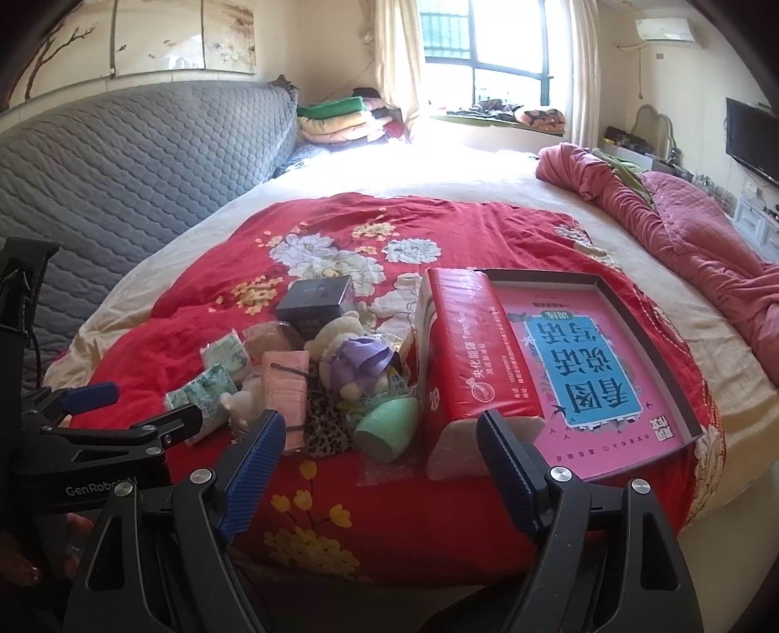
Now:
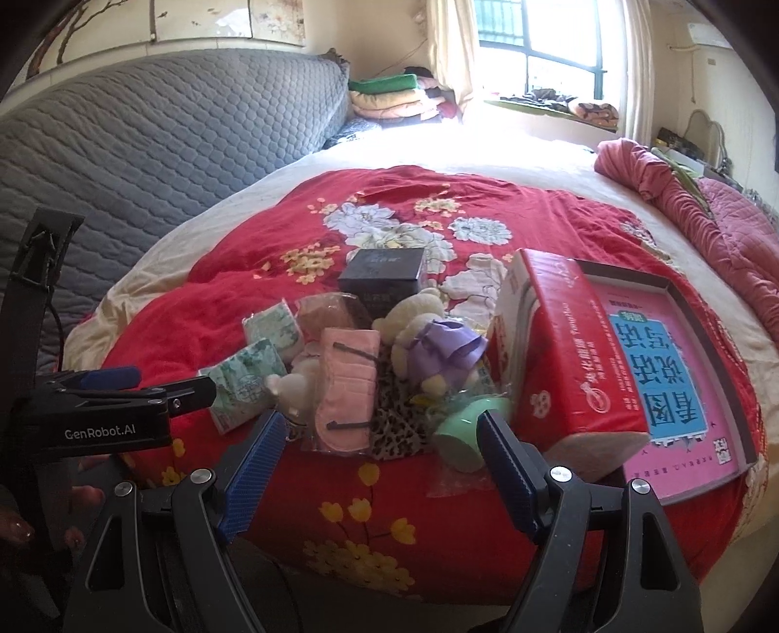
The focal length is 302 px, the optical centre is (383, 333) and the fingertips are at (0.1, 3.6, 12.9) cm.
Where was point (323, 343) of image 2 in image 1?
[263, 364]
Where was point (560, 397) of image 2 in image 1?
[446, 392]
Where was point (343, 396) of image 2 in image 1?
[280, 406]
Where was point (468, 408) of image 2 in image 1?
[379, 408]
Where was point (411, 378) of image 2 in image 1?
[334, 387]
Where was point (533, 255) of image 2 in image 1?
[441, 273]
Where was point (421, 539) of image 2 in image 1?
[357, 522]
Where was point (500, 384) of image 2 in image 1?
[411, 387]
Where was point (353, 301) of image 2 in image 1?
[288, 328]
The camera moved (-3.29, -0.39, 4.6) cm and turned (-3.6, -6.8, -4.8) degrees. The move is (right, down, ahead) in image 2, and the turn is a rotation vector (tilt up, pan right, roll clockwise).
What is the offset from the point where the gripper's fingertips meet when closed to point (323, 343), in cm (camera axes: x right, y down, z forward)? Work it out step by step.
Match in image 1: (263, 364)
Lens distortion: too large to triangulate
Estimated depth ≈ 21.8 cm
Right of the camera = (x − centre x) × depth / focal length = (323 − 383) × 21.8 / 302 = -4.3 cm
Down from the camera = (y − centre y) × depth / focal length = (343 − 333) × 21.8 / 302 = 0.7 cm
From the fingertips = (right, down, depth) − fingertips = (-4.3, 0.7, 21.8) − (0.1, 3.6, 12.9) = (-4.4, -2.9, 8.9) cm
Would closing now pinch that exact spot? no
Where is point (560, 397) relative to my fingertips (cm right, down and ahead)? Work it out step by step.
Match in image 1: (446, 392)
Lens distortion: too large to triangulate
Estimated depth ≈ 13.4 cm
Right of the camera ≈ 9.1 cm
Down from the camera ≈ 3.3 cm
From the fingertips = (right, down, depth) − fingertips = (9.1, 3.3, 13.4) − (0.1, 3.6, 12.9) = (9.0, -0.3, 0.5) cm
Would closing now pinch that exact spot? no
